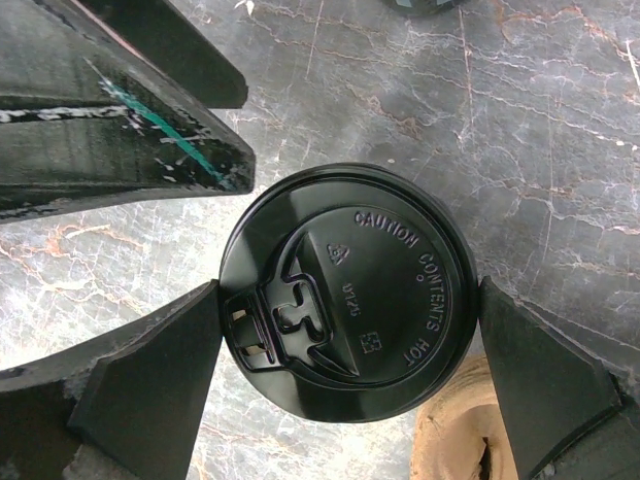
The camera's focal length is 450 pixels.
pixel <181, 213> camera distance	0.279 m
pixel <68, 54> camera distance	0.098 m
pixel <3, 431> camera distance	0.059 m
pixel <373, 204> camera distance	0.138 m
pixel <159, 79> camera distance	0.106 m
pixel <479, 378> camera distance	0.163 m
